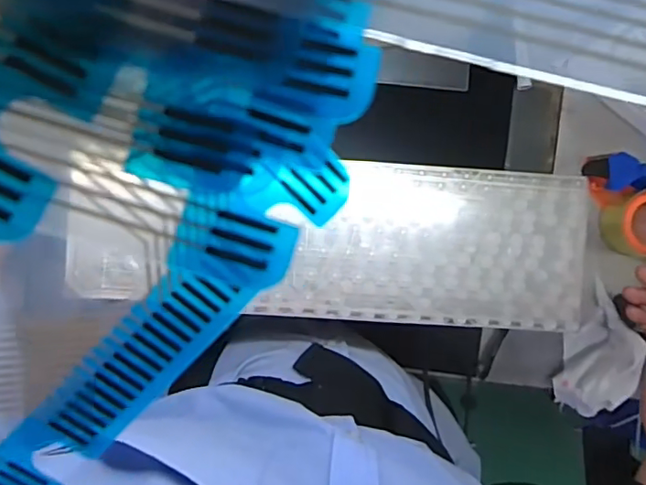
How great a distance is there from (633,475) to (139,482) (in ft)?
1.33

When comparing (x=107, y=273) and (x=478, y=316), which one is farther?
(x=478, y=316)

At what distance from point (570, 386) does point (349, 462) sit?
492mm

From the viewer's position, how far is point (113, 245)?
0.41 meters

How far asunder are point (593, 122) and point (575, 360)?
30.9 cm

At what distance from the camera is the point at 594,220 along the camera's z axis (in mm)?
727

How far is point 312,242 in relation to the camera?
438mm

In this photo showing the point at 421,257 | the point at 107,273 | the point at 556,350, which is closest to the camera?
the point at 107,273

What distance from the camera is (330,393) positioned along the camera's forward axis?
0.44m

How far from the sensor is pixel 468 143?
0.71 m

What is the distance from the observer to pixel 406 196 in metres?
0.45

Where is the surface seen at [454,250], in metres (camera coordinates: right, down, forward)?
(0.107, 0.006, 0.453)

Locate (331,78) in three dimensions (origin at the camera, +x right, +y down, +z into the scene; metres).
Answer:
(0.002, -0.036, 0.119)

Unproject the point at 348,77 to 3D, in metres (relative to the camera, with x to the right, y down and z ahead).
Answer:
(0.005, -0.037, 0.120)

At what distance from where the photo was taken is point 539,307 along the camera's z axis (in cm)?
46.8

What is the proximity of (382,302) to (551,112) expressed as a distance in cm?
43.2

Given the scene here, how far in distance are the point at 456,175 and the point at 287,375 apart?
21.7 cm

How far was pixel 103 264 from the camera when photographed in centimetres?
40.0

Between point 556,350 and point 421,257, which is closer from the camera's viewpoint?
point 421,257

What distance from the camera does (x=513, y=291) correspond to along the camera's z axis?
463 millimetres

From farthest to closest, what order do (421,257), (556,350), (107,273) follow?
(556,350) > (421,257) > (107,273)

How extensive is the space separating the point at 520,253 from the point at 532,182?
2.42 inches

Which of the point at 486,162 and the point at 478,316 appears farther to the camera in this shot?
the point at 486,162
